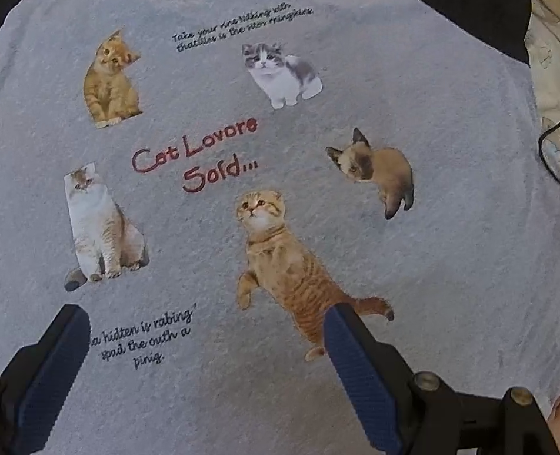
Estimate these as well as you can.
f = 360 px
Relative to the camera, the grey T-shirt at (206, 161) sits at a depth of 22.2 cm.
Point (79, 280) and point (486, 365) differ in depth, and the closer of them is point (79, 280).
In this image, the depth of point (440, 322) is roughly 24.8 cm.
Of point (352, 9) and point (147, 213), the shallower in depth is point (147, 213).
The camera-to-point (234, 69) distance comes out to 22.9 cm.
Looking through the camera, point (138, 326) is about 20.4 cm away.
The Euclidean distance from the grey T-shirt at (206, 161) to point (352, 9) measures 17.7 cm.
